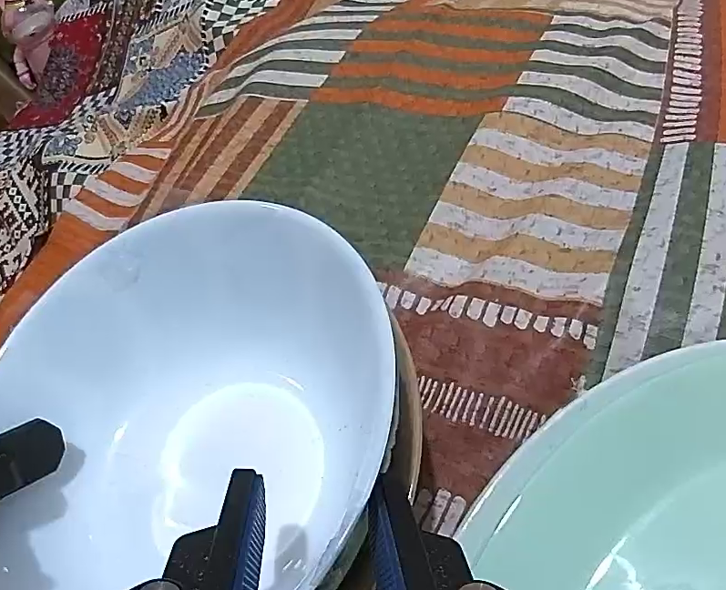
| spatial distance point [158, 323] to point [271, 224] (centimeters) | 5.5 |
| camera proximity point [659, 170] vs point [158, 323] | point [158, 323] |
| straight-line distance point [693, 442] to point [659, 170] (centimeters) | 12.2 |
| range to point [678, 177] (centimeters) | 20.4 |
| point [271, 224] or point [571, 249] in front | point [271, 224] |
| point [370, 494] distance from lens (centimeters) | 10.3 |
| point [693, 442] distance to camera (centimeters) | 13.9 |
